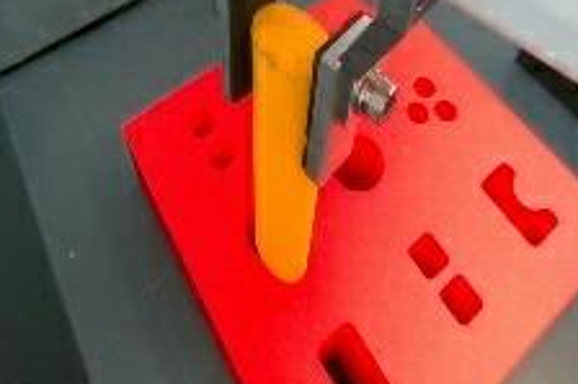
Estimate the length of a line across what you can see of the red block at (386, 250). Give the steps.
Real span ≈ 23.3 cm
Opposite edges: (216, 334), (561, 165)
Span in the image = √((561 - 216)² + (334 - 165)²) = 384 px
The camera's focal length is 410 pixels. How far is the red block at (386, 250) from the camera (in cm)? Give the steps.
Depth = focal length · real span / span in the image = 410 · 23.3 / 384 = 24.9 cm
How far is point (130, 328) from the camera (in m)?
0.268
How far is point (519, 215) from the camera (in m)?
0.253
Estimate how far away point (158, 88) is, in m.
0.356
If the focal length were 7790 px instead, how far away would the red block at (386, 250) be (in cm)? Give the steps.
Depth = focal length · real span / span in the image = 7790 · 23.3 / 384 = 472.7 cm
